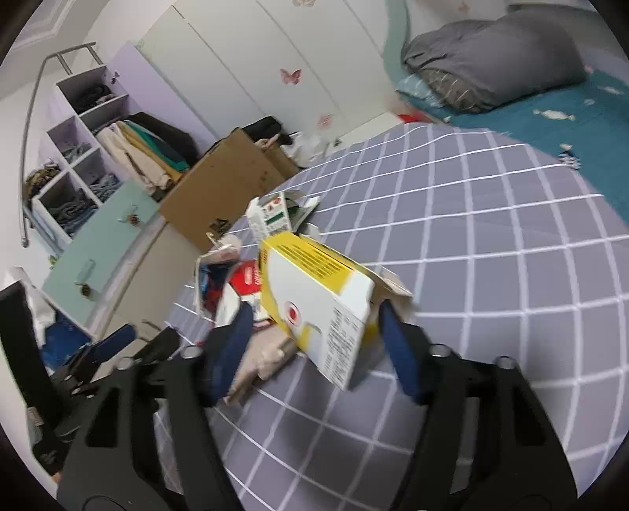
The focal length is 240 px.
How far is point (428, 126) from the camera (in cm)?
24.6
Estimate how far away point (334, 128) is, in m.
1.363
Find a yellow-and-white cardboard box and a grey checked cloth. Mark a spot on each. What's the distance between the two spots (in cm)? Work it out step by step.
Yellow-and-white cardboard box: pixel (317, 293), depth: about 11.5 cm
Grey checked cloth: pixel (512, 256), depth: about 10.6 cm
Gap in the image plane: about 11.3 cm
Depth gap = 11.5 - 10.6 = 0.9 cm
Distance = sqrt(gap in the image plane^2 + depth gap^2) = sqrt(11.3^2 + 0.9^2) = 11.3 cm
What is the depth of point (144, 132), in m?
0.964
